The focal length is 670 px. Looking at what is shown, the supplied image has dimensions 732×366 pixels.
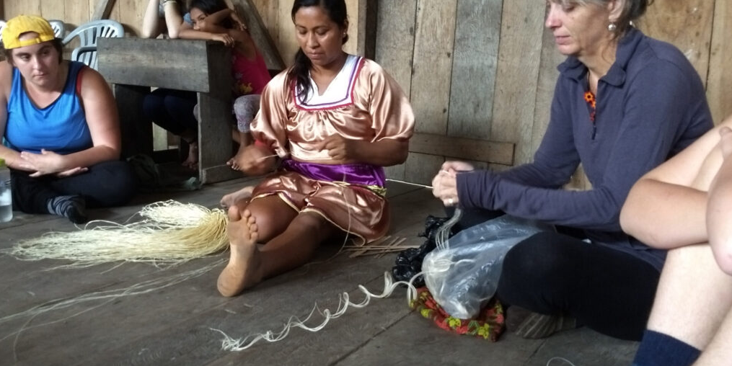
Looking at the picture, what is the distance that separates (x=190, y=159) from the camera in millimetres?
4024

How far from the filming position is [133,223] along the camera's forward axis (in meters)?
2.60

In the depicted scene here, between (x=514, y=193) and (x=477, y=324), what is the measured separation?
1.12ft

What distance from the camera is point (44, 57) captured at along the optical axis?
2641mm

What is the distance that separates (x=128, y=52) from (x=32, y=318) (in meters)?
2.14

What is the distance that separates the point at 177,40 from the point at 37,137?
0.84 meters

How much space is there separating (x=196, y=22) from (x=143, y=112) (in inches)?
23.8

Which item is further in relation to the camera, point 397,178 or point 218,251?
point 397,178

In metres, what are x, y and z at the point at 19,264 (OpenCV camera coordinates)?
(-1.10, 0.26, 2.09)

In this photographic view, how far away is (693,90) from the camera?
4.83ft

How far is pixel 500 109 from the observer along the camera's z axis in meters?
3.28

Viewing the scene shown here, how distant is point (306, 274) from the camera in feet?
6.83

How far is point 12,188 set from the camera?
8.87 ft

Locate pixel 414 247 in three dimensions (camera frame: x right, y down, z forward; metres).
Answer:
(0.17, 0.22, 2.32)

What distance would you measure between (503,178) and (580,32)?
392 mm

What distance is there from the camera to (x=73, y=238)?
92.0 inches

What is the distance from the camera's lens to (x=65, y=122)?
2.80 m

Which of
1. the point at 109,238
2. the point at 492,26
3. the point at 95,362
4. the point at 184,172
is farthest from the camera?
the point at 184,172

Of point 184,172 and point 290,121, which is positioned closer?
point 290,121

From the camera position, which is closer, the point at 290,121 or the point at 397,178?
the point at 290,121

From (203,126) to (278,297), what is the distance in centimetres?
172

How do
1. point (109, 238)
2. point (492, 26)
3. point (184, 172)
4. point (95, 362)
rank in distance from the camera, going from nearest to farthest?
1. point (95, 362)
2. point (109, 238)
3. point (492, 26)
4. point (184, 172)

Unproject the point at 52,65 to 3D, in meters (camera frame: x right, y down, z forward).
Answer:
(-1.27, -0.48, 2.68)
